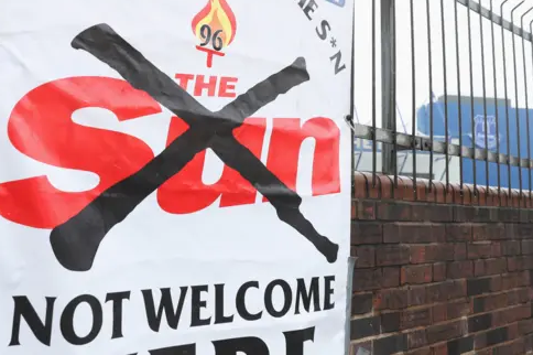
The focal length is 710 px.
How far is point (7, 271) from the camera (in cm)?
137.9
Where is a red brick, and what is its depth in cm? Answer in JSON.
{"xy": [413, 234], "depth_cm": 226.5}
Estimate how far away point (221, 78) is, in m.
1.712
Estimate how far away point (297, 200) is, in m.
1.828
